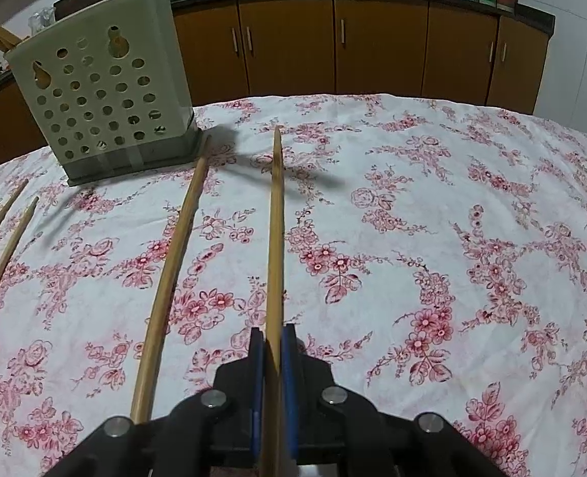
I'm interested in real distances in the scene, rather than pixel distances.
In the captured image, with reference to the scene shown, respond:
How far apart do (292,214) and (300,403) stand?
4.92 inches

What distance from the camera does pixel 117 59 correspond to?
0.165 metres

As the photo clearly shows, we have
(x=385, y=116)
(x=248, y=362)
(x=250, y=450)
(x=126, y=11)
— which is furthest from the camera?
(x=385, y=116)

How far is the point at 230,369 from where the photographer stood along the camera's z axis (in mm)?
91

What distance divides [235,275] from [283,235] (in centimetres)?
3.7

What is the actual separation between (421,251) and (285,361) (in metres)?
0.104

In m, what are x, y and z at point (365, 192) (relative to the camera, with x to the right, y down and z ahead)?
(0.047, -0.030, 0.201)

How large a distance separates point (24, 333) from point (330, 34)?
54.00 inches

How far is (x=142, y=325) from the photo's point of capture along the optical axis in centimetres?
13.7

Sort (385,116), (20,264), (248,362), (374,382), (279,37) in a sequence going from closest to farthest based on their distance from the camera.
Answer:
(248,362), (374,382), (20,264), (385,116), (279,37)

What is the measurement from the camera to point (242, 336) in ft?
0.436

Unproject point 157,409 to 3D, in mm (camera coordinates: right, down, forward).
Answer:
(-56, 71, 108)

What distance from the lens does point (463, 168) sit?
223mm

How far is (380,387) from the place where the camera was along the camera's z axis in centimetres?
11.3

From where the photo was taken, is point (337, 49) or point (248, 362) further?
point (337, 49)

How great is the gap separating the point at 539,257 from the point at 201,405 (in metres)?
0.204

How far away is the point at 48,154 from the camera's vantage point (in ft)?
0.978

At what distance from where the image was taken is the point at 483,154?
0.791ft

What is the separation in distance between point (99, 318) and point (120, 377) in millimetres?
39

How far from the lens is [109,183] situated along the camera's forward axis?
23.0 centimetres

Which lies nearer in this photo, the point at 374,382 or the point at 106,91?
the point at 374,382

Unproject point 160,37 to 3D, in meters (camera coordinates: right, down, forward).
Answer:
(-0.085, -0.137, 0.164)

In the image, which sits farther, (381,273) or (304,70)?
(304,70)
